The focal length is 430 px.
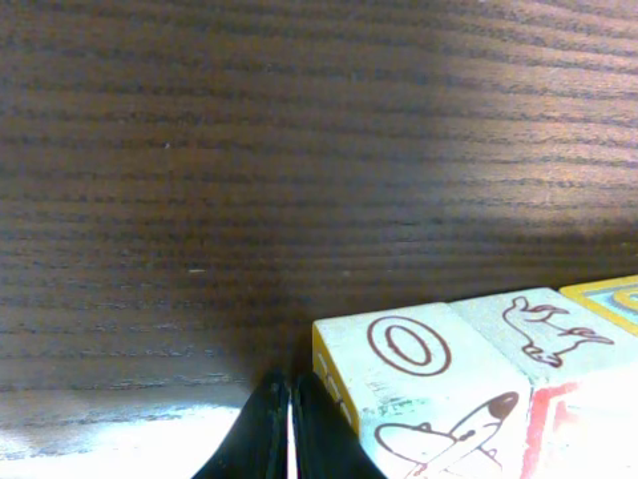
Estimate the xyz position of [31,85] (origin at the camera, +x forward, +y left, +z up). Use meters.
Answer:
(0.065, 0.046, 0.024)

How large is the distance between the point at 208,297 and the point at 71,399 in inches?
1.35

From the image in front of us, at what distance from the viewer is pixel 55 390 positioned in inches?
3.20

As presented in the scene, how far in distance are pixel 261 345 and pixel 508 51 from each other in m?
0.08

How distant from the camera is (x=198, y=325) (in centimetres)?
8.6

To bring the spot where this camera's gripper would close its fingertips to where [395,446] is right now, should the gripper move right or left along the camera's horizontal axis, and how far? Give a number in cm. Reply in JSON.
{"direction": "right", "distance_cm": 2.0}

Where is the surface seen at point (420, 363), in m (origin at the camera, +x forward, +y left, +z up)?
(0.080, -0.019, -0.023)

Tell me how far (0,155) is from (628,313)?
12.7 centimetres

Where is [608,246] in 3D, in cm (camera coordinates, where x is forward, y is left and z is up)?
(11.0, -7.1, -0.2)

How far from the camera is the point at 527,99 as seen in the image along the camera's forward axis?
0.09 metres

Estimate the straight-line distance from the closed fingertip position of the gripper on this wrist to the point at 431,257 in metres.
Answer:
0.04

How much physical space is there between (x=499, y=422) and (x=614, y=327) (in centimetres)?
3.5

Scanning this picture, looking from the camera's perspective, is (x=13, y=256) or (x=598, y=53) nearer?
(x=13, y=256)

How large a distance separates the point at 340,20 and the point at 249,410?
69 mm

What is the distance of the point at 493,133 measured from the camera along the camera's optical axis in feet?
0.30

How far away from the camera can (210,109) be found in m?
0.07

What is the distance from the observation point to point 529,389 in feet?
0.26

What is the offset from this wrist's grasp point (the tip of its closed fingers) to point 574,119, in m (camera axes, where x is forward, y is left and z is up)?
(0.001, -0.062, 0.060)

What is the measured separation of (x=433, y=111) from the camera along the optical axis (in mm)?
86

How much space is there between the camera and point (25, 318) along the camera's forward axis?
0.248 ft

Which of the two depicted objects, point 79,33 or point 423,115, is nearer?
point 79,33

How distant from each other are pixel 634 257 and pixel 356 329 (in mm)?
78

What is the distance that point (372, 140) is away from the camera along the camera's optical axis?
8.4 centimetres

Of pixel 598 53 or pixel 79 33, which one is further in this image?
pixel 598 53
